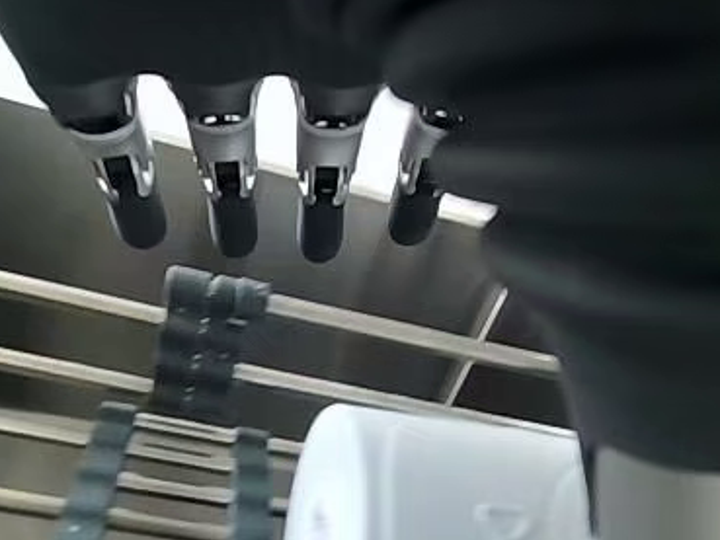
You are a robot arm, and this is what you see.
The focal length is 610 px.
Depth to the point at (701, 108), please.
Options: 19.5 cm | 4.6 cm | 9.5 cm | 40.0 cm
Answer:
4.6 cm
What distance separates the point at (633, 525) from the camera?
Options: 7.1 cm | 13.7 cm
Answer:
7.1 cm
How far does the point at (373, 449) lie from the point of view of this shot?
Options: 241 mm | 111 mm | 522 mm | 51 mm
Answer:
111 mm
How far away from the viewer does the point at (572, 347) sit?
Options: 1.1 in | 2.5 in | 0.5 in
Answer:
2.5 in
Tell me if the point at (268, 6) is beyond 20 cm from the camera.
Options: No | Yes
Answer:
No
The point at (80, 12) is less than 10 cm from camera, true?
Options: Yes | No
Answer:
Yes
